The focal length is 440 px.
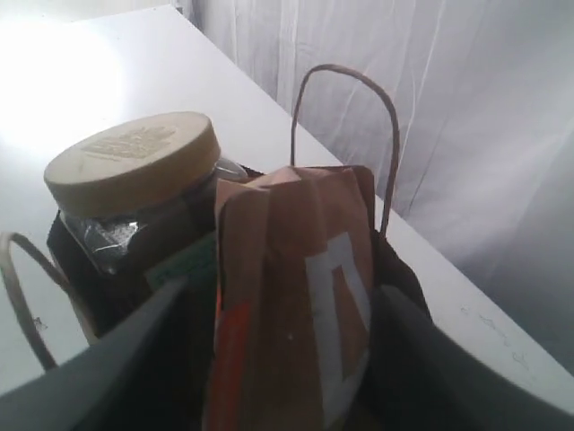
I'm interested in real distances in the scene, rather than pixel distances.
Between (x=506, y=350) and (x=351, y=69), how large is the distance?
0.484 meters

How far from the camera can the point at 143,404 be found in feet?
0.258

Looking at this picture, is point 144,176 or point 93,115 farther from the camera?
point 93,115

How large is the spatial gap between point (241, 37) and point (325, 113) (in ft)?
1.123

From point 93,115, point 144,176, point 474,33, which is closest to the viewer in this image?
point 144,176

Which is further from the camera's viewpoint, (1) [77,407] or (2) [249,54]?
(2) [249,54]

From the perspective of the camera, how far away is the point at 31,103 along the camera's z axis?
0.799 meters

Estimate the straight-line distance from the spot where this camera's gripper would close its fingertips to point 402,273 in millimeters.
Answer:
130

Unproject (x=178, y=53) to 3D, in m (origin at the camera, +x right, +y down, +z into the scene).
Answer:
(-0.235, -0.312, 0.964)

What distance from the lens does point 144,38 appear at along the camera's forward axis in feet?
3.303

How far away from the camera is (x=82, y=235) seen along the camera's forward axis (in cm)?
23.3

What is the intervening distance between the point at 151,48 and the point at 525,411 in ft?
3.363

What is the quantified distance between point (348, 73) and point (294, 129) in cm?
13.3

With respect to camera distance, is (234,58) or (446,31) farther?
(234,58)

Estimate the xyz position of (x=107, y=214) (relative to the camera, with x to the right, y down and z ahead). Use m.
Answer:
(-0.090, 0.008, 0.222)

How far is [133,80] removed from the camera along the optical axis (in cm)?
87.4

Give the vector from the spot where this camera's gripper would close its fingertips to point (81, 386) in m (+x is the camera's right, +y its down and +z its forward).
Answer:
(-0.030, -0.003, -0.053)

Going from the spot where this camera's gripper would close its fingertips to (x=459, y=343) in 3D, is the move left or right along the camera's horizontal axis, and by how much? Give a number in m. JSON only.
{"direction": "right", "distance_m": 0.199}

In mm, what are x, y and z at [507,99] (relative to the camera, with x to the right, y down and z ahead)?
(261, -116, 528)

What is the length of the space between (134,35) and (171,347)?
3.439 ft

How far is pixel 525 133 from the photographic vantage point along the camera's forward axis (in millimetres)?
523

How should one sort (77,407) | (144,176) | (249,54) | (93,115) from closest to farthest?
1. (77,407)
2. (144,176)
3. (93,115)
4. (249,54)

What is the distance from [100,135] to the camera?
27.9 cm

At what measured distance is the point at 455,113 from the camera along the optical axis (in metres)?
0.600

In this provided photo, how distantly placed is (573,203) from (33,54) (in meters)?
0.993

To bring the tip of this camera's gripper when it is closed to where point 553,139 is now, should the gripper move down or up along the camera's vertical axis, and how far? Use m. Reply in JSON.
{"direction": "up", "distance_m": 0.096}

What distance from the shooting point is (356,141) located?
81.3 cm
